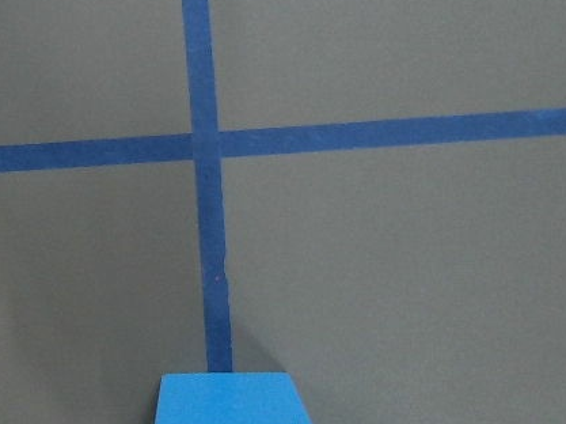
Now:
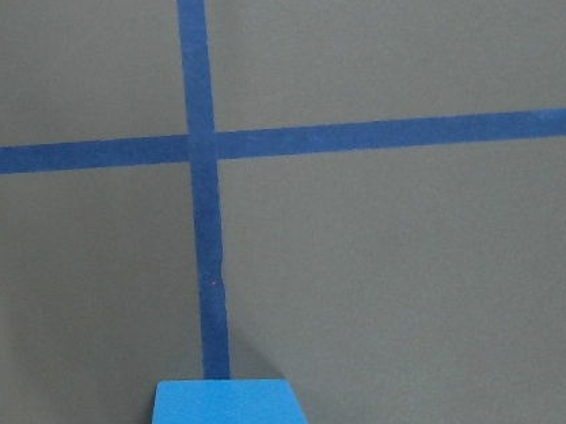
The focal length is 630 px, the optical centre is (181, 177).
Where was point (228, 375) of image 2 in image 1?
[231, 368]
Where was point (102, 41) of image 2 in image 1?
[109, 42]
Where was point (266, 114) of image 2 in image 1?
[269, 114]
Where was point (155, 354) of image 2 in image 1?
[159, 347]
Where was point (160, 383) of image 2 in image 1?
[164, 376]
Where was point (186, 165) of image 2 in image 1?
[190, 163]
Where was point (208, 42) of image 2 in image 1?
[212, 43]
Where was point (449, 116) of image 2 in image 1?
[448, 115]
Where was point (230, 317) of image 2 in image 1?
[232, 311]
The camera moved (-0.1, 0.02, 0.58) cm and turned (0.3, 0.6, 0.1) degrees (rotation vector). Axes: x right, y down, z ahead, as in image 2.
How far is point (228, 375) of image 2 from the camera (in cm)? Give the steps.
In image 1: (231, 368)
Lens distortion: small
With the camera's turn undone = (231, 368) rotated by (-0.3, -0.6, -0.1) degrees = (225, 371)
Parallax in y = 371 − 375 = -4 px, too small to triangulate
Estimated depth ≈ 23.2 cm
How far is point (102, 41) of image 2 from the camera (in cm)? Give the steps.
In image 1: (109, 42)
Lens distortion: small
With the camera's turn undone = (109, 42) rotated by (-0.3, -0.6, -0.1) degrees = (102, 45)
Parallax in y = 45 − 41 = 4 px, too small to triangulate
Estimated depth ≈ 22.8 cm
